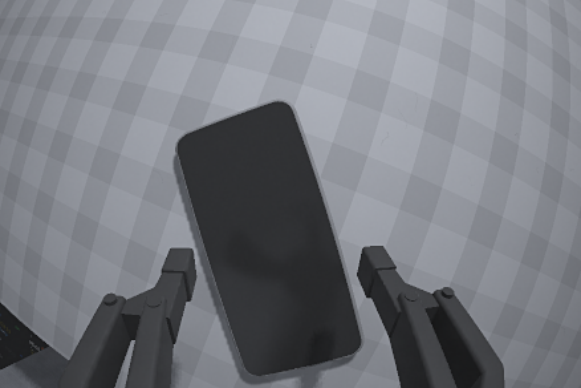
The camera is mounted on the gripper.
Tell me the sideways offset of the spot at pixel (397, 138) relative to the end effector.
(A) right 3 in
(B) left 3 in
A

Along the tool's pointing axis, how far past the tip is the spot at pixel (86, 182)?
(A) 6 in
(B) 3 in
B

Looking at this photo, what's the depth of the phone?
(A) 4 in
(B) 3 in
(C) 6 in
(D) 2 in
C

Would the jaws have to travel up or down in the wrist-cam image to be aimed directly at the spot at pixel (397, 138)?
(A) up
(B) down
A

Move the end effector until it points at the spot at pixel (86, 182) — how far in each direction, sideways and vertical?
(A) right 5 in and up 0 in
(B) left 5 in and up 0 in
B

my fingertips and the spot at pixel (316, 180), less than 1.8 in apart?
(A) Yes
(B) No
B

